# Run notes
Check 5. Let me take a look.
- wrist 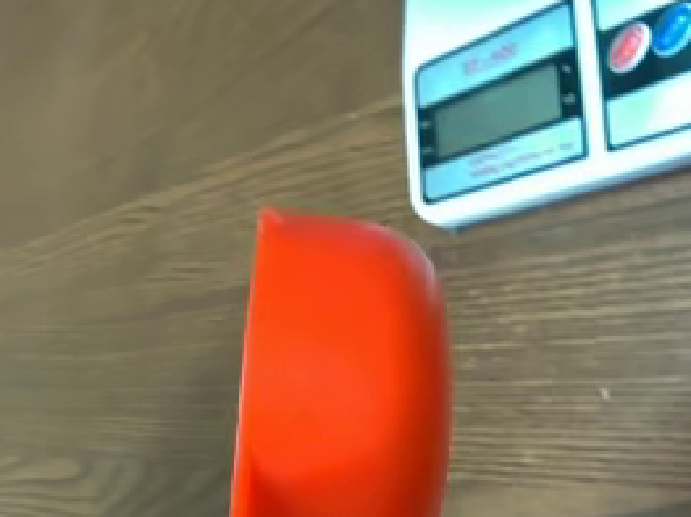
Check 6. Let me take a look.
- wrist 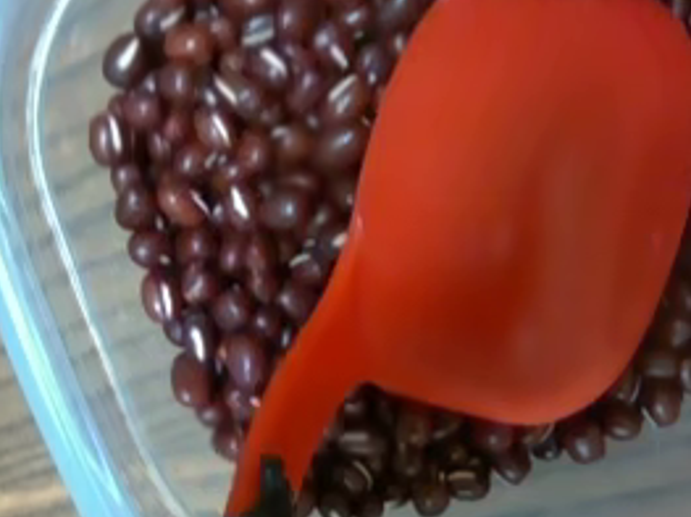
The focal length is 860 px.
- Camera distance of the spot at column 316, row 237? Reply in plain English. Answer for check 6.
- It's roughly 12.4 cm from the lens.
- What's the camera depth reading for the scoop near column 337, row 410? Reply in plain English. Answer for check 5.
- I'd estimate 11.2 cm.
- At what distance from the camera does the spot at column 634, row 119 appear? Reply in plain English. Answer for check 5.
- The depth is 27.8 cm.
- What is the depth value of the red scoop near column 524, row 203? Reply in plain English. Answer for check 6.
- I'd say 11.3 cm.
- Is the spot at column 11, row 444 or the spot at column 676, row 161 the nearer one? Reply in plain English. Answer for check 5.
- The spot at column 676, row 161 is closer to the camera.
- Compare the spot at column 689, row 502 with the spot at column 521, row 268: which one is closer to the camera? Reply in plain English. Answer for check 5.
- The spot at column 689, row 502.
